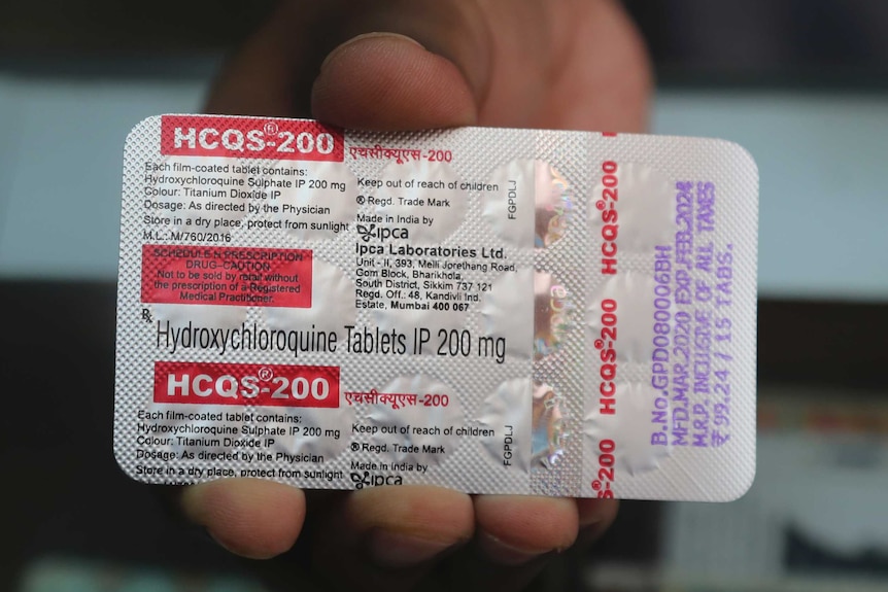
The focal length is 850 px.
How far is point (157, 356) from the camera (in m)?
0.12
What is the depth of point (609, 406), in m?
0.13
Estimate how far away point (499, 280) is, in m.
0.12
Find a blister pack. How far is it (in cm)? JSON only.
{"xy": [439, 311], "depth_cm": 12.4}
